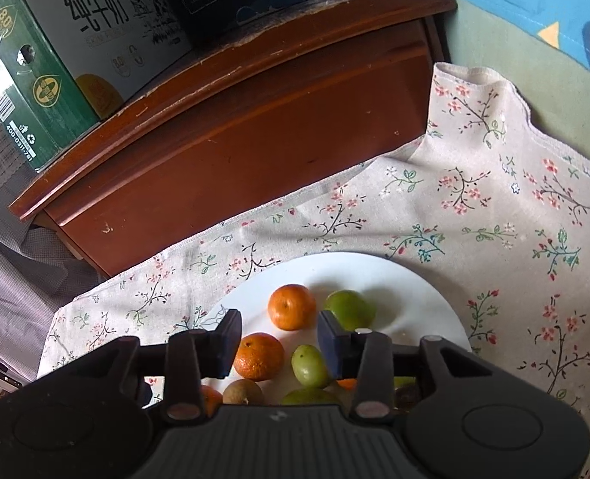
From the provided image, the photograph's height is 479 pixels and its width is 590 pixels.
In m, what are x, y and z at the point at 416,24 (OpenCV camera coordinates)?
(0.106, -0.181, 0.212)

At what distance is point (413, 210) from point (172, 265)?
0.796 feet

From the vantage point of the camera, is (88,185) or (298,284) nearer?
(298,284)

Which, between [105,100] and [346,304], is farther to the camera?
[105,100]

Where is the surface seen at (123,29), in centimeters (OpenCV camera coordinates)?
(-18.7, -23.7, 26.2)

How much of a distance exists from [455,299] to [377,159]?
0.158 metres

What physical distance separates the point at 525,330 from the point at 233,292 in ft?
0.712

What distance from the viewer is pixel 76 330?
327 millimetres

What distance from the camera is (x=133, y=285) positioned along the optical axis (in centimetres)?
33.1

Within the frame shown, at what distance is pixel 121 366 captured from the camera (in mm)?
68

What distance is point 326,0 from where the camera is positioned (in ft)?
0.778

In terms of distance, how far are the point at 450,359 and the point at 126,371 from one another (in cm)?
8.6

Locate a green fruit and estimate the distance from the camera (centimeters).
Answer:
[309, 364], 17.6 centimeters

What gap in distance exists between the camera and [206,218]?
0.324 meters

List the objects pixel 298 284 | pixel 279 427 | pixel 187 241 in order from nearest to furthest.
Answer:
1. pixel 279 427
2. pixel 298 284
3. pixel 187 241

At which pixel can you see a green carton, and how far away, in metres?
(50,60), 0.173 metres

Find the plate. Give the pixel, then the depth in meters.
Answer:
[402,284], 0.202 meters

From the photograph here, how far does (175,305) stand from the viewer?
290mm

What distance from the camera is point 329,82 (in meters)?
0.244

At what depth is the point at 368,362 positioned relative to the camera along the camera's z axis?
0.259ft
